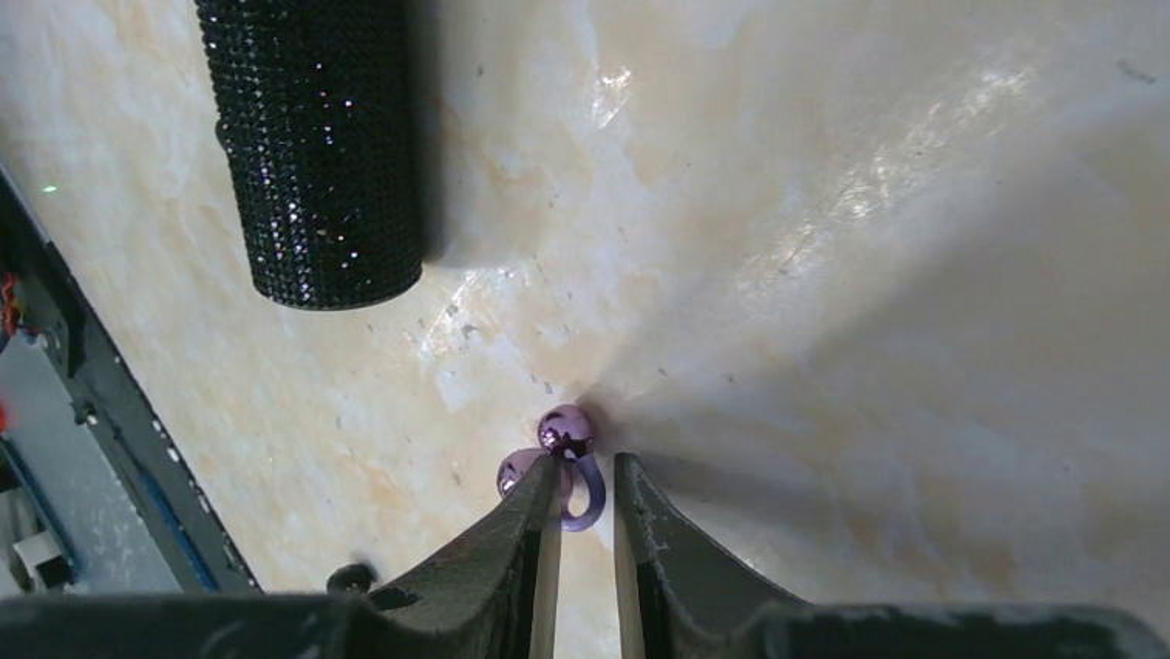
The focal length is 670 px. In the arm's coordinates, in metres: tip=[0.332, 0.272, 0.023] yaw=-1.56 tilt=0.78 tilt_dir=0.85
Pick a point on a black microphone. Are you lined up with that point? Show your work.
Black microphone: pixel (308, 58)
Going straight down, the gripper lands at: (598, 461)
Gap right in the image ≈ -0.047 m
Gap up in the image ≈ 0.084 m
Image right, in the arm's axes = (cos(yaw), sin(yaw)) = (cos(-1.56), sin(-1.56)) = (0.011, -1.000)
Image up, in the arm's axes = (-sin(yaw), cos(yaw)) = (1.000, 0.011)
Move = gap right · image right + gap up · image up = -0.047 · (0.011, -1.000) + 0.084 · (1.000, 0.011) = (0.083, 0.048) m
New position = tip + move = (0.332, 0.272) + (0.083, 0.048) = (0.415, 0.320) m
Length of the move = √(0.083² + 0.048²) = 0.096 m
Lined up (within 0.02 m)? 0.096 ≥ 0.02, so no
